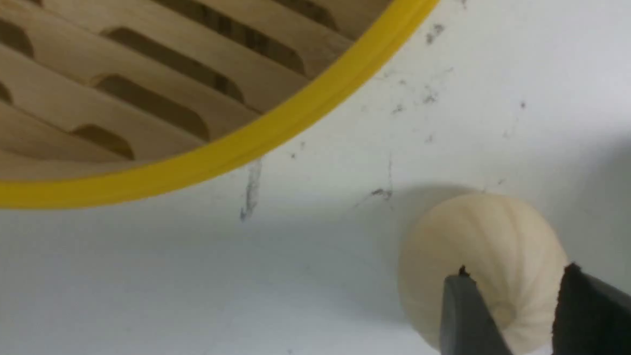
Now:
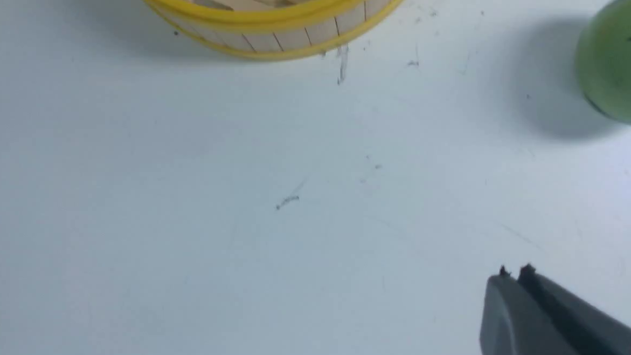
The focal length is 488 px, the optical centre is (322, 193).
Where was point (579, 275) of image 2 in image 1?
out of view
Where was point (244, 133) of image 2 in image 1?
[77, 290]
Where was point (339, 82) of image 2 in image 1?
[247, 214]
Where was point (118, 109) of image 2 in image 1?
out of view
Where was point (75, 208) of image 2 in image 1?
out of view
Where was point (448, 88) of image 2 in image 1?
hidden
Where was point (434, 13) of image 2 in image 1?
[430, 98]
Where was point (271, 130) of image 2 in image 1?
[126, 288]
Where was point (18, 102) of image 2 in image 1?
out of view
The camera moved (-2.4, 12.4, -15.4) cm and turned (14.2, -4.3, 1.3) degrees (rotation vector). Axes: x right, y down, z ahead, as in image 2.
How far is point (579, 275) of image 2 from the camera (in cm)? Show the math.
Same point in image 1: out of view, so can't triangulate
Depth by eye ≈ 30.1 cm
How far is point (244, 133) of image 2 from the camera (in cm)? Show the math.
Same point in image 1: (77, 290)
Lens distortion: small
With the camera's turn undone = (77, 290) rotated by (-14.2, 4.3, -1.3) degrees = (107, 425)
Shift in y = 425 - 133 = 292 px
Pixels from centre = 425 - 193 = 232 px
Depth = (focal length * move down - pixels from centre * move ahead) / shift = (488 * 12.4 - 232 * (-15.4)) / 292 = (6051.2 - (-3572.8)) / 292 = 9624 / 292 = 33.0 cm
